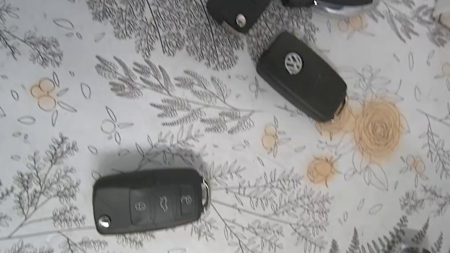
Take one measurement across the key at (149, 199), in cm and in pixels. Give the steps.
Physical size ≈ 3.4 cm
Edge pixels: (147, 169), (153, 230)
Apparent size = √((153 − 147)² + (230 − 169)²) = 61 px
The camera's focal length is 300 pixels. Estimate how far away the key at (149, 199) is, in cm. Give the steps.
Depth = focal length × physical size ÷ apparent size = 300 × 3.4 ÷ 61 = 16.7 cm
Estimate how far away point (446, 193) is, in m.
0.245
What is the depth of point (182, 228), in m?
0.200
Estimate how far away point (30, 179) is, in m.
0.179
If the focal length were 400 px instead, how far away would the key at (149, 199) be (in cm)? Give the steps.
Depth = focal length × physical size ÷ apparent size = 400 × 3.4 ÷ 61 = 22.3 cm
